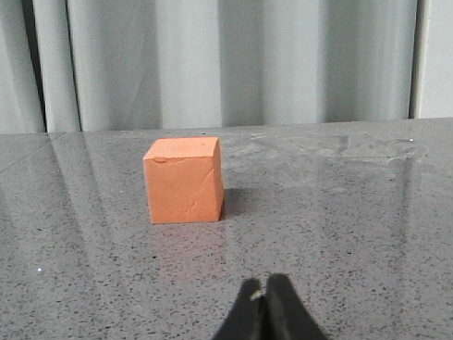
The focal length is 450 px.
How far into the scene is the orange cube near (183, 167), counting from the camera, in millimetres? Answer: I'd say 388 mm.
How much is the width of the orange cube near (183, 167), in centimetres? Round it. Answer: I'd estimate 7 cm.
